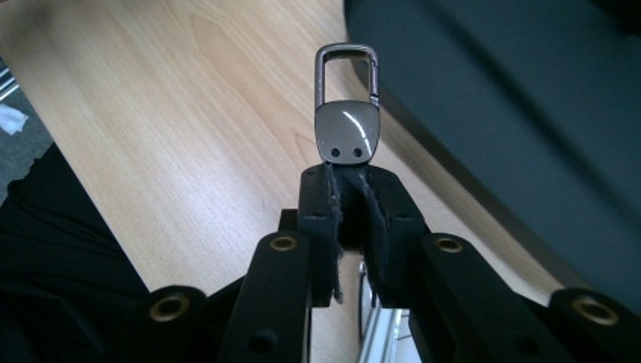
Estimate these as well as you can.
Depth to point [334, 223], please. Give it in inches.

3.2 in.

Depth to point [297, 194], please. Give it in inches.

8.4 in.

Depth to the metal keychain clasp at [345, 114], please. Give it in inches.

3.5 in.

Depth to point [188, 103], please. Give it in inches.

9.2 in.

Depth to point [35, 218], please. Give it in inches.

12.3 in.

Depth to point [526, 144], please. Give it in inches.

7.8 in.

